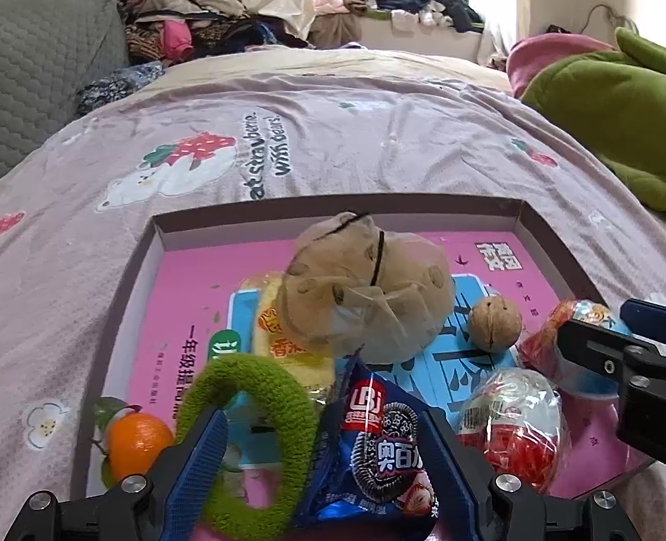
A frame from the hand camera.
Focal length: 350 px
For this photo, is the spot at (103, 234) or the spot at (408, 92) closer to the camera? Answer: spot at (103, 234)
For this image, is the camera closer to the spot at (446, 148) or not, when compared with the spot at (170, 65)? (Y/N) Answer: Y.
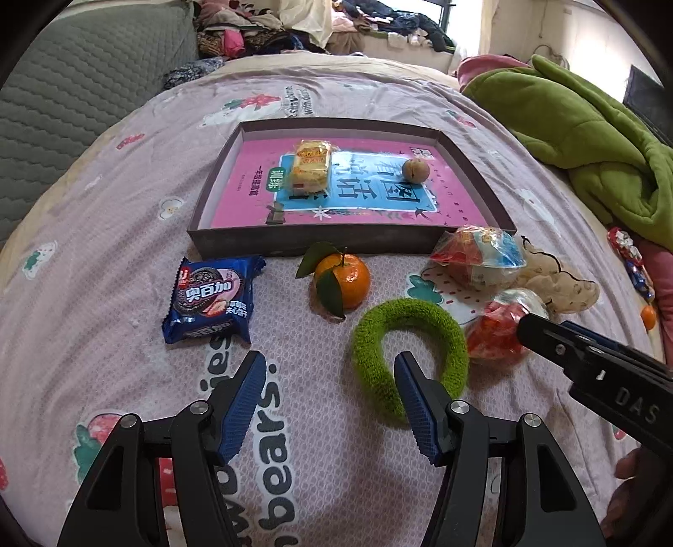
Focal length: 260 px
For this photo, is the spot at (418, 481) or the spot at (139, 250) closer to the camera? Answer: spot at (418, 481)
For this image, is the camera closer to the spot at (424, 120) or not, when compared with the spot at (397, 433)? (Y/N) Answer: N.
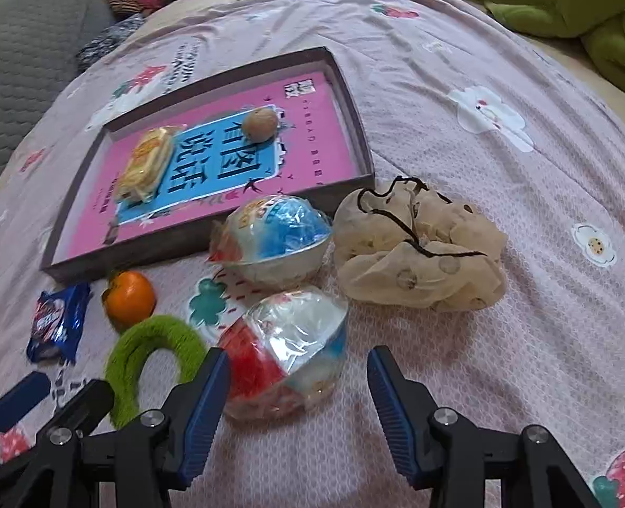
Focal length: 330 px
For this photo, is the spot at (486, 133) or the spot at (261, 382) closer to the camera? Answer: spot at (261, 382)
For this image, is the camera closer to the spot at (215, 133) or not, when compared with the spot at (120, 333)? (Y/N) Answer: N.
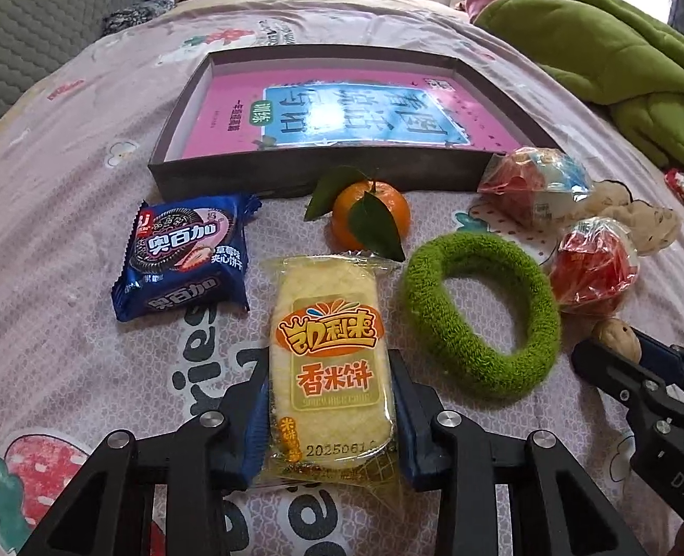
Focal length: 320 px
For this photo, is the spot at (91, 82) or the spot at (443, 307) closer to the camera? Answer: spot at (443, 307)
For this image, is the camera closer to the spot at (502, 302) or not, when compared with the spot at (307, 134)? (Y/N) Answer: Y.
